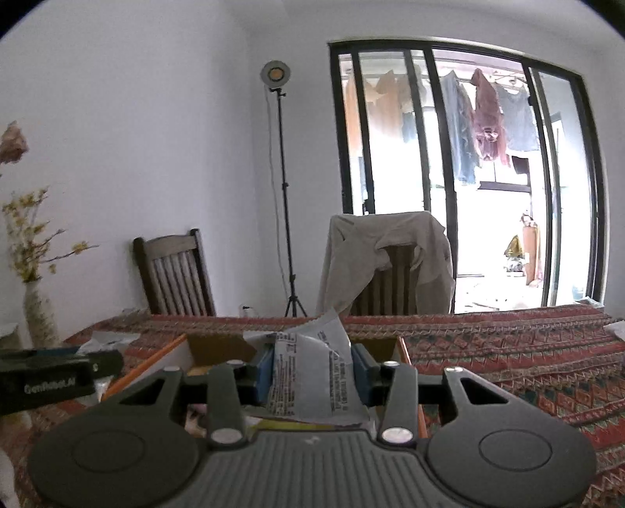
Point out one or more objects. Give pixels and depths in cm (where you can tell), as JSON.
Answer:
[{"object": "vase", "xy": [37, 313]}, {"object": "crumpled wrapper", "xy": [313, 375], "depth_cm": 11.6}]

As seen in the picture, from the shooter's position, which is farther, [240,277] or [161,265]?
[240,277]

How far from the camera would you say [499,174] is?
9.699ft

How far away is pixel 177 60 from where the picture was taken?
0.93 meters

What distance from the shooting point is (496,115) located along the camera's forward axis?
197.1cm

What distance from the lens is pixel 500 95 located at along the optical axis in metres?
2.02

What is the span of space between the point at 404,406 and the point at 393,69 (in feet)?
8.11

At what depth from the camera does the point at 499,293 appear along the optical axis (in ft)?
9.57

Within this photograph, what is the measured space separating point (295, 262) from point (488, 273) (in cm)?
266.6

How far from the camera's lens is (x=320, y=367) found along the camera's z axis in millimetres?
119

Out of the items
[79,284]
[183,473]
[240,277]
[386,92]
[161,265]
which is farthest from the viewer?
[386,92]

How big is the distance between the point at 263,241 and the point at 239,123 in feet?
2.73

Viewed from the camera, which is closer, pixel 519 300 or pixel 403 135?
pixel 403 135

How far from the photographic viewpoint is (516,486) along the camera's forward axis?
0.109 feet

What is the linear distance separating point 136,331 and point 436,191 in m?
1.97

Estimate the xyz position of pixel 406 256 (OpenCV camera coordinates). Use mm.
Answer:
(373, -102, 1121)

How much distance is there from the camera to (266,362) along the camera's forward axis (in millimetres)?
110

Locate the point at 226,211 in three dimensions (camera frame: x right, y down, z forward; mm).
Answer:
(-483, -393, 1527)
